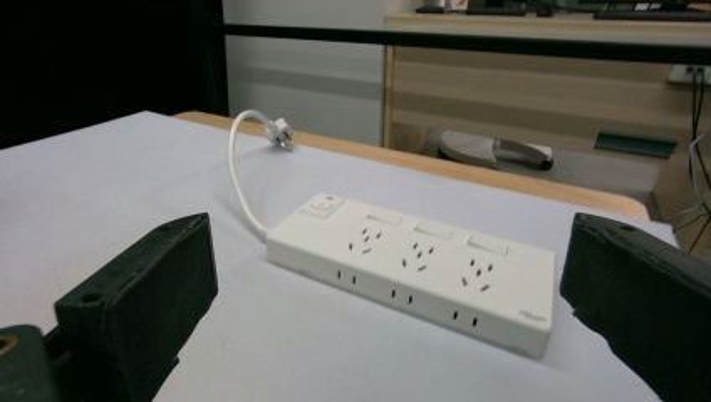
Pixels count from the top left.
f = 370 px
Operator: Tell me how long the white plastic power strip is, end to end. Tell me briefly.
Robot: Somewhere around 20.8 cm.
